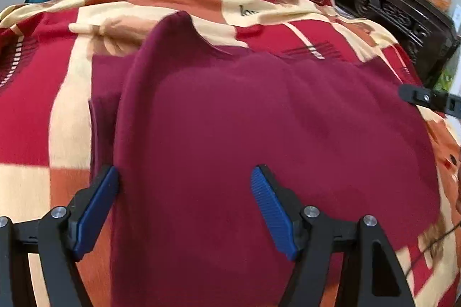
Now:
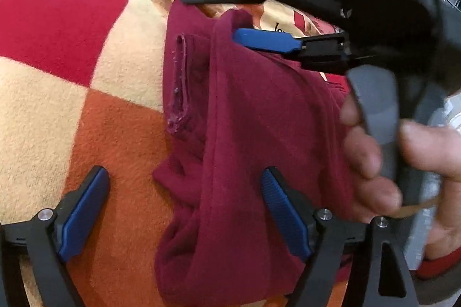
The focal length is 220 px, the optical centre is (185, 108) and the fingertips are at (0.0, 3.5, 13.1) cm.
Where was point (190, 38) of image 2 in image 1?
[97, 101]
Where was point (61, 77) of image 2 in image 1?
[30, 164]
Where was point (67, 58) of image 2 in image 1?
[31, 147]
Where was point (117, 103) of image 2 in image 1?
[70, 173]
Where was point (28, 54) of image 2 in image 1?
[6, 152]
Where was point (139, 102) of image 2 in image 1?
[85, 167]
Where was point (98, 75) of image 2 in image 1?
[53, 153]
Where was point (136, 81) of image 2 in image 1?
[79, 149]
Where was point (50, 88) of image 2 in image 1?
[26, 176]
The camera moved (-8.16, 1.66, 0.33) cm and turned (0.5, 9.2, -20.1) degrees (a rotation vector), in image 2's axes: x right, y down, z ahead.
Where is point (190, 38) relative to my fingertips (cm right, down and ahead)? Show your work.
Match in image 1: (97, 101)
Lens distortion: small
Without the rotation = (97, 101) rotated by (-0.5, -9.2, 20.1) degrees = (62, 64)
Parallax in x = 62 - 190 = -128 px
Pixels from centre = 62 - 185 = -123 px
Depth = (focal length * move right - pixels from centre * move ahead) / parallax = (220 * (-8.16) - (-123) * 0.33) / (-128) = (-1795.2 - (-40.59)) / (-128) = -1754.61 / (-128) = 13.7 cm
Right of the camera = (x - centre x) * depth / focal length = (190 - 185) * 13.7 / 220 = 0.3 cm
Down from the camera = (y - centre y) * depth / focal length = (38 - 108) * 13.7 / 220 = -4.4 cm
Offset = (right, down, depth) - fingertips = (0.3, -4.4, 13.7) - (0.0, 3.5, 13.1) = (0.3, -7.9, 0.6) cm
Would closing now pinch that exact spot? no
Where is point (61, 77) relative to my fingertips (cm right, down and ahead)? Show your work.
Match in image 1: (30, 164)
Lens distortion: too large to triangulate
Estimated depth ~ 11.7 cm
Right of the camera ~ -7.5 cm
Down from the camera ~ -1.9 cm
Offset = (right, down, depth) - fingertips = (-7.5, -1.9, 11.7) - (0.0, 3.5, 13.1) = (-7.5, -5.4, -1.4) cm
Would closing now pinch that exact spot? no
